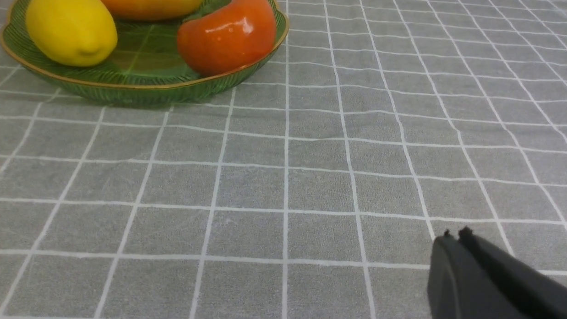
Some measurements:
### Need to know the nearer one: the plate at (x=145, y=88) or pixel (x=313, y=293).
The nearer one is pixel (x=313, y=293).

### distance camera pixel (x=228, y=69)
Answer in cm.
Somewhere near 34.3 centimetres.

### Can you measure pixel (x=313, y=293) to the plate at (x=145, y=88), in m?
Roughly 0.187 metres in a straight line.

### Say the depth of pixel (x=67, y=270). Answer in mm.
Looks like 232 millimetres.

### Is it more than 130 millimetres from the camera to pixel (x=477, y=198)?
Yes

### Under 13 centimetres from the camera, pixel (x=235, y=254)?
No

